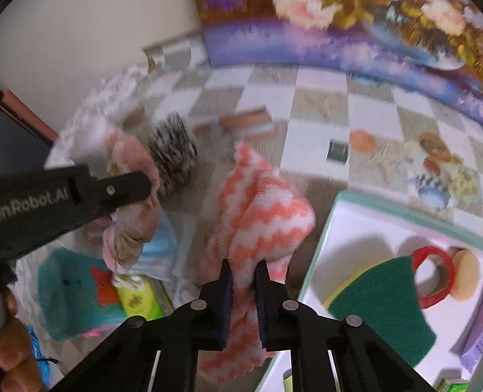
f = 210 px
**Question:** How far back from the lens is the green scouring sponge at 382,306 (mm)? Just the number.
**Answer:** 101

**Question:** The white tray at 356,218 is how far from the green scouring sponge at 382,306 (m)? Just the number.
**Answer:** 0.077

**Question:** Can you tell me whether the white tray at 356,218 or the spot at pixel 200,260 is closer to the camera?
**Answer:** white tray at 356,218

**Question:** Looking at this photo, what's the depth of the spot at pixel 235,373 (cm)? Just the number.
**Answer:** 9.4

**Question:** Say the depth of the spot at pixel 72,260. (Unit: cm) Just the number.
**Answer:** 13.1

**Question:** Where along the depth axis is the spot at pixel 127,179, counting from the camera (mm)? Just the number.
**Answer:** 108

